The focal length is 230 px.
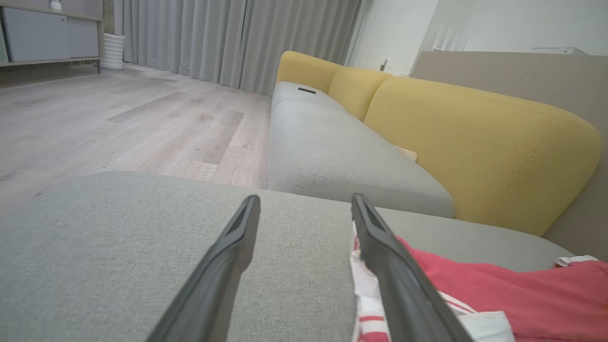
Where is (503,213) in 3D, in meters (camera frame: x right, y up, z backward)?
(0.601, -0.097, -0.680)

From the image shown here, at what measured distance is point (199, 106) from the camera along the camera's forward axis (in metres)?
2.078

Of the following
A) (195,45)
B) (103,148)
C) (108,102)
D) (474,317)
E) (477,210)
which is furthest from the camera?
(195,45)

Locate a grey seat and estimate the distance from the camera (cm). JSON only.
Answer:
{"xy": [342, 156], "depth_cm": 70.5}

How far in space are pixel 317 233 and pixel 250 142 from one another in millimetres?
1394

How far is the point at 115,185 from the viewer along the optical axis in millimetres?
327

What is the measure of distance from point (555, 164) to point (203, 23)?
3.737m

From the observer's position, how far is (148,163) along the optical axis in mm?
1052

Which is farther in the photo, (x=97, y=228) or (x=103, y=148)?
(x=103, y=148)

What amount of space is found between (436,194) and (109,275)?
0.786 metres

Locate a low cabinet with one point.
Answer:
(48, 37)

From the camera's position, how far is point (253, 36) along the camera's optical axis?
3150 millimetres

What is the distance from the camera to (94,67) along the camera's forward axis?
2.355 meters

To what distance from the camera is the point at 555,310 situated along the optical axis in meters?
0.248

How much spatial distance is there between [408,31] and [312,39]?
178.1 cm

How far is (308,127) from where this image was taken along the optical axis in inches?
36.28

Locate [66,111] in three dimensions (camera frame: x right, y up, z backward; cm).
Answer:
(-139.6, 41.2, -129.6)

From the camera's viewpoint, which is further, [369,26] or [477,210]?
[369,26]

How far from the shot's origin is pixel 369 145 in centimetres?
89.3

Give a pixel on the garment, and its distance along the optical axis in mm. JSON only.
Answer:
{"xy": [522, 294], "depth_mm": 261}
